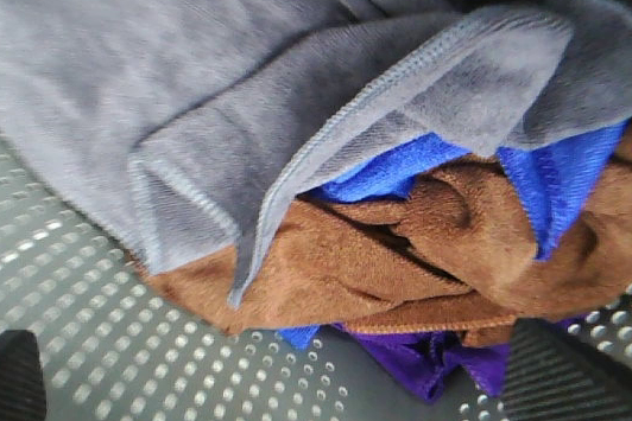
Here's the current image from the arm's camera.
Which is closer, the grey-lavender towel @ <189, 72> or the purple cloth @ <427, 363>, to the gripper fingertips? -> Closest is the grey-lavender towel.
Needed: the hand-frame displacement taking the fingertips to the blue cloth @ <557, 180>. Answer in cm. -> Looks like 10.5 cm to the right, 0.8 cm up and 9.9 cm forward.
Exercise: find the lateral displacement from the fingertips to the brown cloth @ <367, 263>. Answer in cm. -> I'd say 4.7 cm to the right.
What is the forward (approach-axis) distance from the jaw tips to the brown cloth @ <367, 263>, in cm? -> Around 14.3 cm forward.
